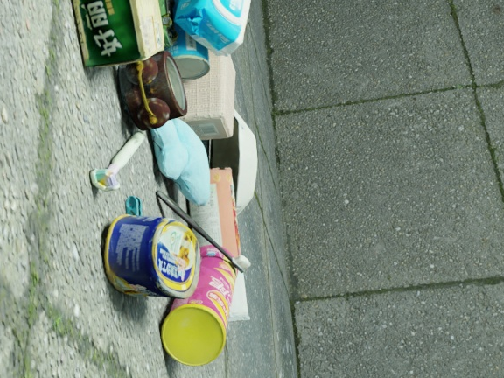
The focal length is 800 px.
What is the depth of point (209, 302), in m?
0.94
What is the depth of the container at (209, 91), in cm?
116.3
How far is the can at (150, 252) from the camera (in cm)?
77.1
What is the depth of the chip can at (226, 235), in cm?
114.1
